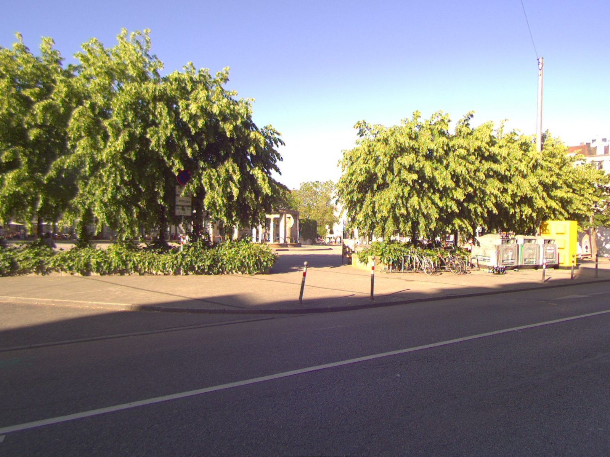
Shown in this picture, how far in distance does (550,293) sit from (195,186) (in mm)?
11735

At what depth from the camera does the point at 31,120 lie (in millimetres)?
12102

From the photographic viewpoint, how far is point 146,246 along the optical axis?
1416 cm

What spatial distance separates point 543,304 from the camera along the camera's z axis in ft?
28.0

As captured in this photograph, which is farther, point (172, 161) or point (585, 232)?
point (585, 232)

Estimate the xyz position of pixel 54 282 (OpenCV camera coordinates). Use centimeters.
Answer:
(-696, 145, 1077)

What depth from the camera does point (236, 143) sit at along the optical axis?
1406 cm

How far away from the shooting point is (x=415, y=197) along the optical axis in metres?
14.9

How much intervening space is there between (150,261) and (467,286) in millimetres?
10687

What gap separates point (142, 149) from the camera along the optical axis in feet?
42.5

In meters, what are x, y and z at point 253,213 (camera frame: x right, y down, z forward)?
(-1.98, -0.55, 14.77)

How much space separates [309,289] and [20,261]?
9.47 m

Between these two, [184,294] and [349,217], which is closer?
[184,294]

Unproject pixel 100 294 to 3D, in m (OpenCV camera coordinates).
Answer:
(-4.79, 1.51, 9.04)

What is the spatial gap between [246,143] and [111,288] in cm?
663

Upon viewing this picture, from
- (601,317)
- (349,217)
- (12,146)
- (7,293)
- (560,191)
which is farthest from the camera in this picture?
(560,191)

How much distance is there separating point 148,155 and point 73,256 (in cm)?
407

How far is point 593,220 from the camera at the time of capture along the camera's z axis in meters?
29.8

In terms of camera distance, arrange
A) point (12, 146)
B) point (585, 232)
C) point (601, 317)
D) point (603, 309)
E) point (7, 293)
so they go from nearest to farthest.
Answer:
point (601, 317), point (603, 309), point (7, 293), point (12, 146), point (585, 232)

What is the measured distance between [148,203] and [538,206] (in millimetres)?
18144

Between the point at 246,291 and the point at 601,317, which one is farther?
the point at 246,291

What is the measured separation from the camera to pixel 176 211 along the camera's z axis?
13.6 meters

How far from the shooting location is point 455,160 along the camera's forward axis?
1663 cm
